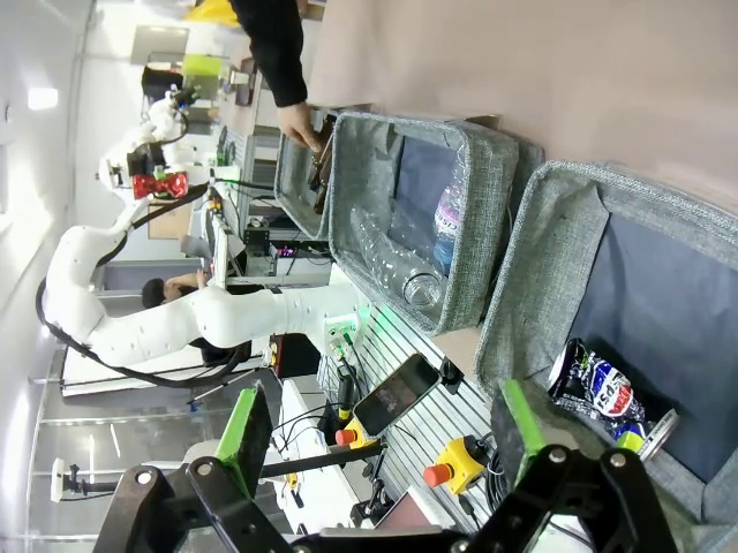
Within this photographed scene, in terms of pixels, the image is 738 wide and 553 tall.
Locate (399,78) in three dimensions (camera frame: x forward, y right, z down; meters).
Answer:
(0.622, 0.049, -0.334)

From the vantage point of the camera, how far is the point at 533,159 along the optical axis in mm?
400

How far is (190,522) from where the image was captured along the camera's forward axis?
0.089m

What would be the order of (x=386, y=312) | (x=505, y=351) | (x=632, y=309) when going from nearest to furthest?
(x=632, y=309) → (x=505, y=351) → (x=386, y=312)

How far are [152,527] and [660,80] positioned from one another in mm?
429

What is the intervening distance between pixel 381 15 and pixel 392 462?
3.119ft

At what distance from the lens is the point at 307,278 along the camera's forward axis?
294.8 centimetres

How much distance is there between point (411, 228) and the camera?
602 millimetres

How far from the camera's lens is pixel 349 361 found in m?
1.058

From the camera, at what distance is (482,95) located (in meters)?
0.467

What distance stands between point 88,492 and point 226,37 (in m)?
5.919

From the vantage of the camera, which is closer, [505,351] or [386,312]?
[505,351]

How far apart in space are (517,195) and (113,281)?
5.460 metres

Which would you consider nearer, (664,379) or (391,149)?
(664,379)

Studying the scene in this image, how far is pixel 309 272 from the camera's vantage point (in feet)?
9.574

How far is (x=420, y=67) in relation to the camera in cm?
57.2

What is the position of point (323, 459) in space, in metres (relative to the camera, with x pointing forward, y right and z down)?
(0.722, -0.085, 0.320)

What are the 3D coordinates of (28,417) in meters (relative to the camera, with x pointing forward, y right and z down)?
(2.640, -2.966, 1.154)

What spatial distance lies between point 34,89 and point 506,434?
4.497 meters

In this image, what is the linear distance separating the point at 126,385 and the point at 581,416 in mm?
3750

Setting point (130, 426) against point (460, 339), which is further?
point (130, 426)

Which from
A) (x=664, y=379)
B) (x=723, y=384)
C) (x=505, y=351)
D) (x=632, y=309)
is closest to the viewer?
(x=723, y=384)

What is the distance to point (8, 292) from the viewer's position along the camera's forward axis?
2592 millimetres
